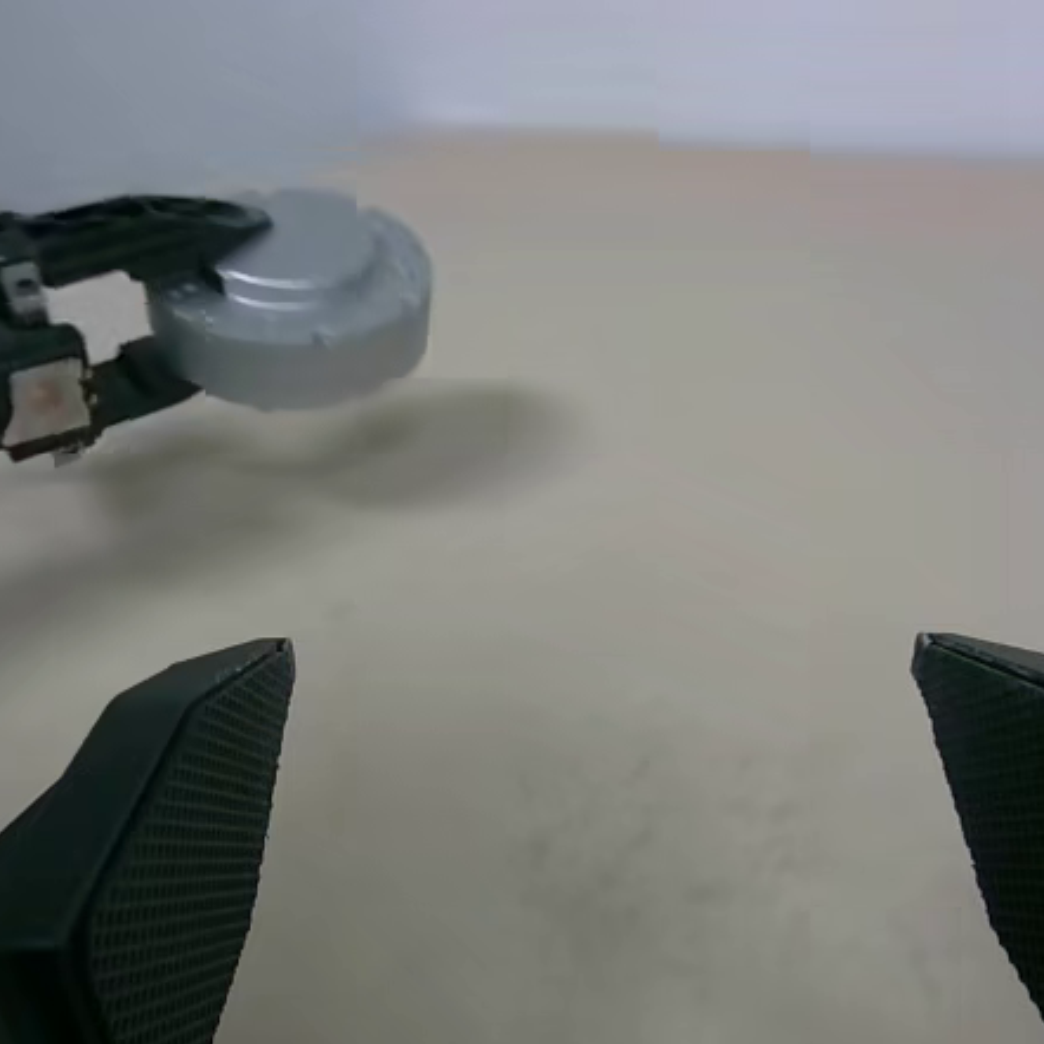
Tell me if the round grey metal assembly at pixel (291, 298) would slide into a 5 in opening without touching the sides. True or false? True
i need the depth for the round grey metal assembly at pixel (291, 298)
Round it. Approx. 0.27 m
